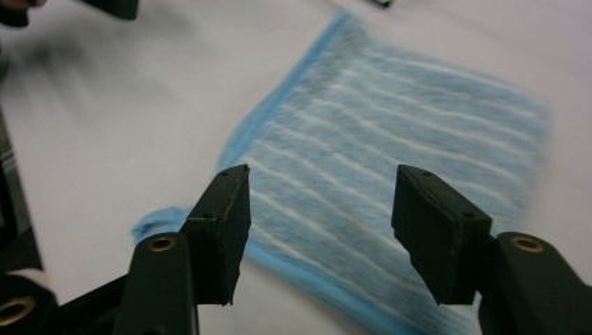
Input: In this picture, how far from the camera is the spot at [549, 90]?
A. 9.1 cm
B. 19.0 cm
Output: B
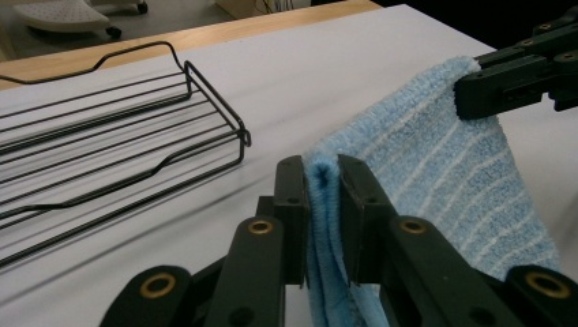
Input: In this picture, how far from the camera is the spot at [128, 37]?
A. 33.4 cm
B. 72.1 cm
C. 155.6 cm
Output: C
